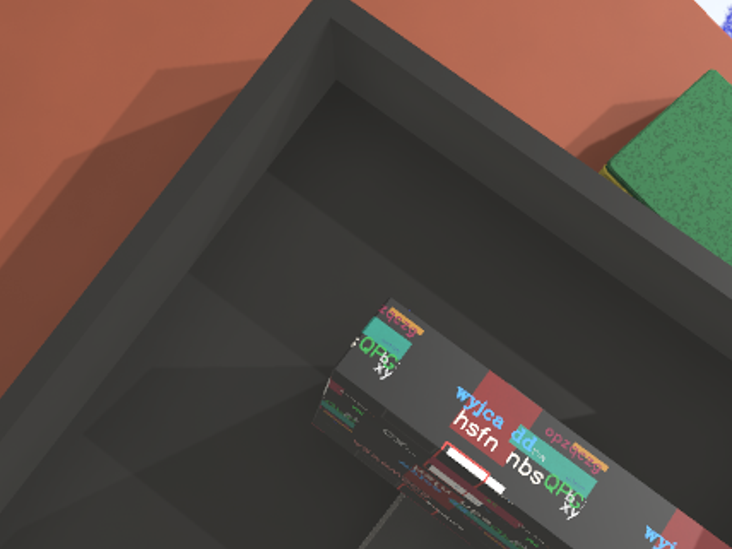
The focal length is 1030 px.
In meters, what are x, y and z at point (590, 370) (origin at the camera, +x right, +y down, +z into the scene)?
(0.103, 0.044, 0.478)

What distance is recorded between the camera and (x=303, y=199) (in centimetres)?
49.2

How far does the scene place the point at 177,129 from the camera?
1.646ft

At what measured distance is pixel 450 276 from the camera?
0.486 meters

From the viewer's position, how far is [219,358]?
18.88 inches

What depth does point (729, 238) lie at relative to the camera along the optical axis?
17.93 inches

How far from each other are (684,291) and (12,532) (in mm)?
320

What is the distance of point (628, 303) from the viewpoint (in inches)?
19.02

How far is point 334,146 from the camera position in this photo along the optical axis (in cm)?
49.7

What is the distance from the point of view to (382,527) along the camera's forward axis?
45.8 centimetres

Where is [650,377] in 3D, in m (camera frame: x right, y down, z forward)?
(0.130, 0.047, 0.477)
